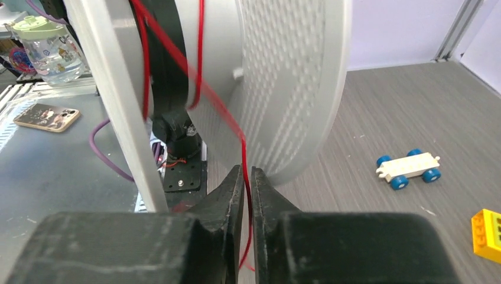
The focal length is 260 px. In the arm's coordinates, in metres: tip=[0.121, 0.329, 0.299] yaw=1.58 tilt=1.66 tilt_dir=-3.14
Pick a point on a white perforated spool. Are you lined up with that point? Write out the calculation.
White perforated spool: at (282, 103)
Where the gripper would land if lowered vertically: (246, 171)
Offset right in the image ≈ 0.018 m
Offset up in the image ≈ -0.006 m (as if seen from straight overhead; perspective puts the point's pixel above the landing spot)
Image right, in the arm's axes = (cos(yaw), sin(yaw)) = (cos(1.58), sin(1.58)) = (-0.009, 1.000)
Image up, in the arm's axes = (-sin(yaw), cos(yaw)) = (-1.000, -0.009)
Move = offset right · image right + offset up · image up = 0.018 · (-0.009, 1.000) + (-0.006) · (-1.000, -0.009) = (0.006, 0.018) m
New position = tip + move = (0.121, 0.329) + (0.006, 0.018) = (0.127, 0.347) m
Length of the move = √(0.006² + 0.018²) = 0.019 m
Lined up (within 0.02 m)? 0.019 < 0.02, so yes
